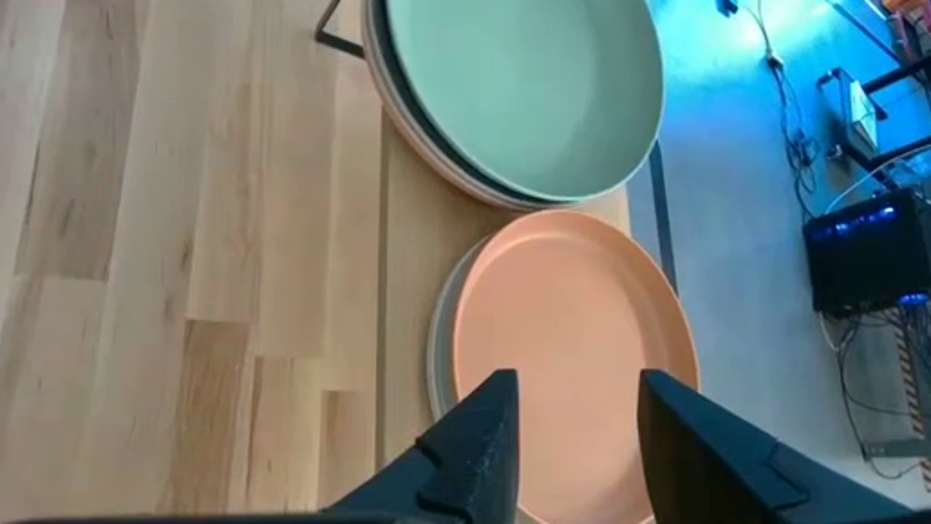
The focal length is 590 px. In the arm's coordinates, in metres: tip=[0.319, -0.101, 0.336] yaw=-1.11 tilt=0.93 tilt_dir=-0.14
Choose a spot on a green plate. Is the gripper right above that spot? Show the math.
Green plate: pixel (525, 40)
Going straight down, the gripper lands at: (215, 475)
Error right in the image ≈ 0.102 m
Error up in the image ≈ 0.268 m
Image right, in the arm's axes = (cos(yaw), sin(yaw)) = (cos(-1.11), sin(-1.11)) = (0.445, -0.896)
Image up, in the arm's axes = (-sin(yaw), cos(yaw)) = (0.896, 0.445)
Move = error right * image right + error up * image up = 0.102 * (0.445, -0.896) + 0.268 * (0.896, 0.445) = (0.286, 0.028) m
Target = tip + move = (0.319, -0.101) + (0.286, 0.028) = (0.605, -0.073) m
Distance to move = sqrt(0.286^2 + 0.028^2) = 0.287 m
Lined up (within 0.02 m)? 0.287 >= 0.02, so no
